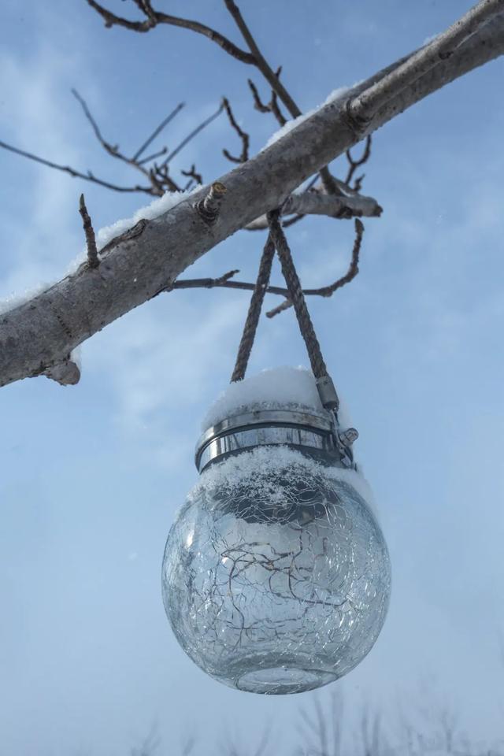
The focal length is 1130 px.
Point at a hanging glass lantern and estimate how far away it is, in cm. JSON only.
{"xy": [276, 554], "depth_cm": 49.0}
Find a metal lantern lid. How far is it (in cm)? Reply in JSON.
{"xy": [275, 434], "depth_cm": 53.3}
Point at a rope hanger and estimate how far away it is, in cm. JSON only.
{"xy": [298, 307], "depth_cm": 58.0}
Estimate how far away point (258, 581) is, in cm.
48.6
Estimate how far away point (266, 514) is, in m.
0.498
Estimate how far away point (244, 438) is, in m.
0.537
